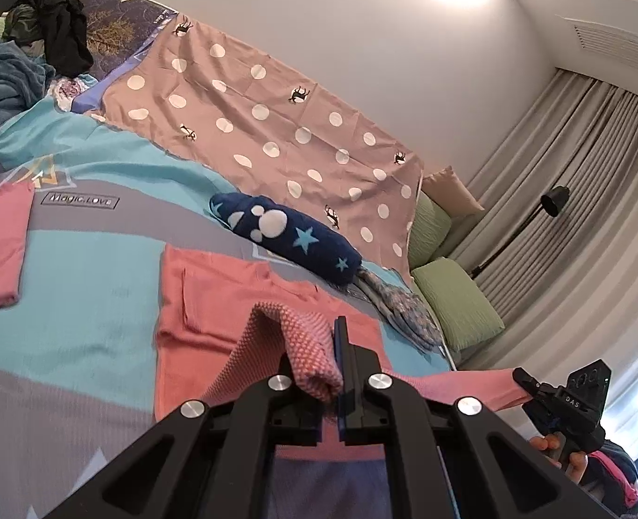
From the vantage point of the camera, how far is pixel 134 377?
0.701ft

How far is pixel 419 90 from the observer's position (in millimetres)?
1257

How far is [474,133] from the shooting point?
1475 millimetres

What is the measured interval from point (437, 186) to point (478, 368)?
1008mm

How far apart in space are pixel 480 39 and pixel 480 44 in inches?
1.12

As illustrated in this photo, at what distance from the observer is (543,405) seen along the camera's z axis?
0.842 ft

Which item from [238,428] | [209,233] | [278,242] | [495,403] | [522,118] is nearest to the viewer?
[238,428]

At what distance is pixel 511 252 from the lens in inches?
51.32

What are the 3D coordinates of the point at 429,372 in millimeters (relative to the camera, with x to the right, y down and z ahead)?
(259, 271, 608)

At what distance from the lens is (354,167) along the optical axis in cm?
120.6

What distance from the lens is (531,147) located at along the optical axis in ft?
4.386

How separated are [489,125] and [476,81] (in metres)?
0.320

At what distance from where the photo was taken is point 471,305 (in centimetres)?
120.3

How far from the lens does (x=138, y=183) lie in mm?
500

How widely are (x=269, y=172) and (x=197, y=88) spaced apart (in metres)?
0.441

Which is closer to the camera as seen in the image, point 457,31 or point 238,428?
point 238,428

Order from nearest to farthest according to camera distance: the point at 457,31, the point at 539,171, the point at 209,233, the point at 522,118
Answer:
the point at 209,233
the point at 457,31
the point at 539,171
the point at 522,118

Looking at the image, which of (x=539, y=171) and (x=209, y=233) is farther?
(x=539, y=171)

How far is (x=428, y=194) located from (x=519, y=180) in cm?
60.7

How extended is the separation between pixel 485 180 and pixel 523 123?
53.1cm

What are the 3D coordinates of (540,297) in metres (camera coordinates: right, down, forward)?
(1.112, 0.201, 1.125)

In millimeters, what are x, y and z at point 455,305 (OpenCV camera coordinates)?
(641, 220, 1233)

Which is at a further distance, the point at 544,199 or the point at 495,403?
the point at 544,199
